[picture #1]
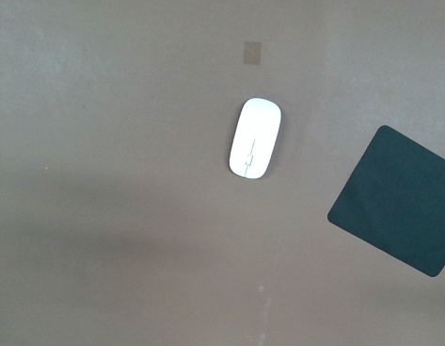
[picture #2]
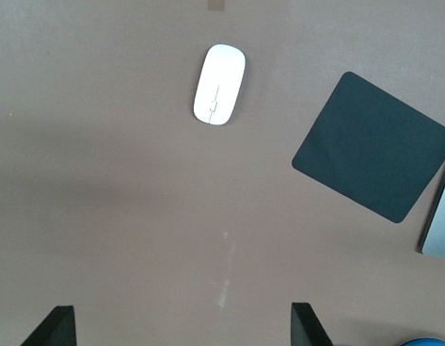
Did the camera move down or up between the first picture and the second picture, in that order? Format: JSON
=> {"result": "down"}
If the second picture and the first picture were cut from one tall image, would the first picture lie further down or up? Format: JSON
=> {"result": "up"}
